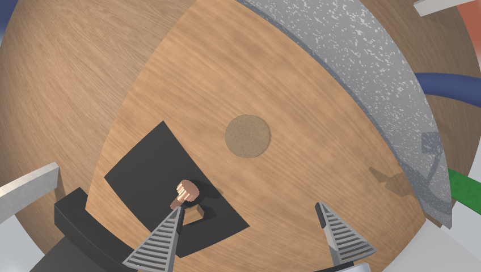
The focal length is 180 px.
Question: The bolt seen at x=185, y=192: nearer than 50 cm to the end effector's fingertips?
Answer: yes

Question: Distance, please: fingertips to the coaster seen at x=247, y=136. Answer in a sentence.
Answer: The separation between the fingertips and the coaster seen at x=247, y=136 measures 24.5 cm.

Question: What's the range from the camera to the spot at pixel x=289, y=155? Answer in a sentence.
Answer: Measured from the camera, the spot at pixel x=289, y=155 is 38.1 cm away.

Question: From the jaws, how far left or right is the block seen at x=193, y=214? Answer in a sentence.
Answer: Measured sideways from the fingers, the position of the block seen at x=193, y=214 is 11.6 cm left.

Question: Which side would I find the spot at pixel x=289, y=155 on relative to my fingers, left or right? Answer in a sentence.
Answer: In this image, the spot at pixel x=289, y=155 sits on the gripper's right.

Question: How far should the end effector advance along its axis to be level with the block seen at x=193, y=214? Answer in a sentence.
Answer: The block seen at x=193, y=214 lies ahead of the gripper tips, along the gripper axis, by 13.7 cm.

